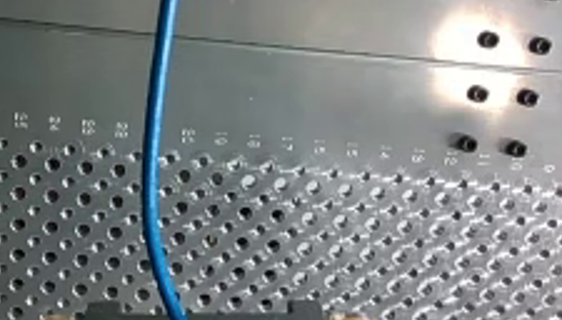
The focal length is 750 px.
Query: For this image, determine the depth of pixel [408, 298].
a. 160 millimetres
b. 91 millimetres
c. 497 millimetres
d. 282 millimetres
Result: c
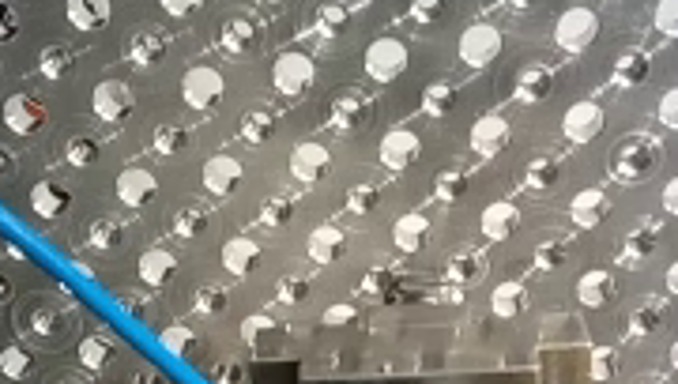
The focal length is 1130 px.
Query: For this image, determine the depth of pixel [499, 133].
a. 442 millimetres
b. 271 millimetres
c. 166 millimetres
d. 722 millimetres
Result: b
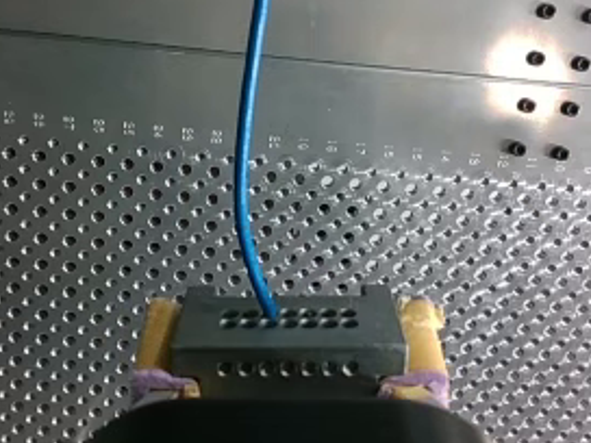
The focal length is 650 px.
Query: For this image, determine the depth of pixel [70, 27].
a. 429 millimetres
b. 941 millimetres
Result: a
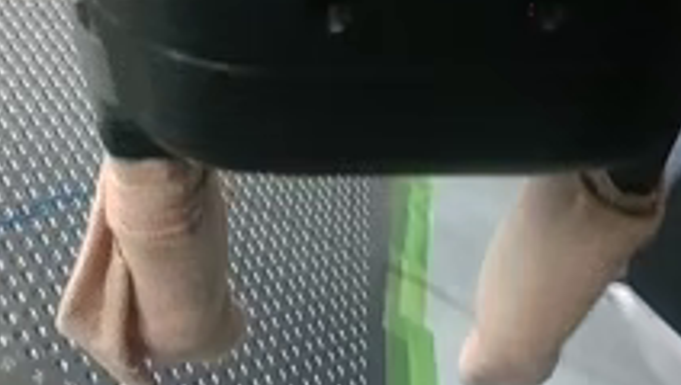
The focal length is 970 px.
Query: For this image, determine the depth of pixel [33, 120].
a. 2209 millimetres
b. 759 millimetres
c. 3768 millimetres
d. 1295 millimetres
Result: b
